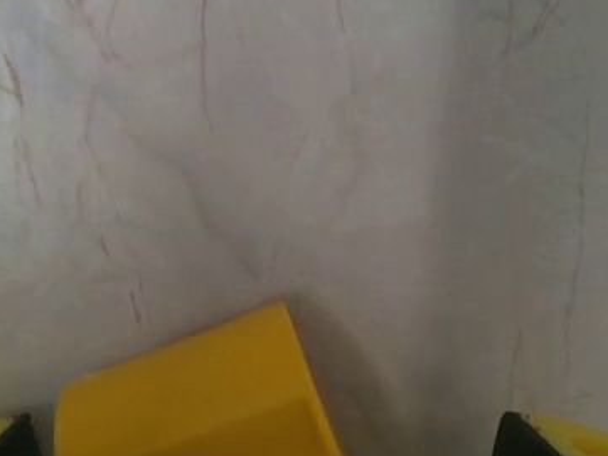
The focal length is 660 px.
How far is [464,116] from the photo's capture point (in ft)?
0.290

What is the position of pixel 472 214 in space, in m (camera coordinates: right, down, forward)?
(0.023, -0.002, 0.092)

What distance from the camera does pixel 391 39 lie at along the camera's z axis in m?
0.085

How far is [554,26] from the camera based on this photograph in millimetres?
87

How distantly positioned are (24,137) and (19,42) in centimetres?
1.2

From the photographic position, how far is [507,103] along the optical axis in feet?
0.291

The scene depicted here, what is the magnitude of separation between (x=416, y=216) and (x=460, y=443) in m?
0.036

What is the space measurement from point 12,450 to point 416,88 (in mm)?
70

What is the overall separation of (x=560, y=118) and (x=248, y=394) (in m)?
0.055

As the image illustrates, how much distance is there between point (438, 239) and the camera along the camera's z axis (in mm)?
92

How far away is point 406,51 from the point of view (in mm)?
85

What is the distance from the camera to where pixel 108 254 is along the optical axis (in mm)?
87

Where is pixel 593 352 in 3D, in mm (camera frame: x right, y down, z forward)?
(42, 18, 100)

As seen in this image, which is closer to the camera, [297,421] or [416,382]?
[297,421]

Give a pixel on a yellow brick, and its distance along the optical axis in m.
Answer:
(187, 438), 0.076 m

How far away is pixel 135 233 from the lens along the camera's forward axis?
86mm
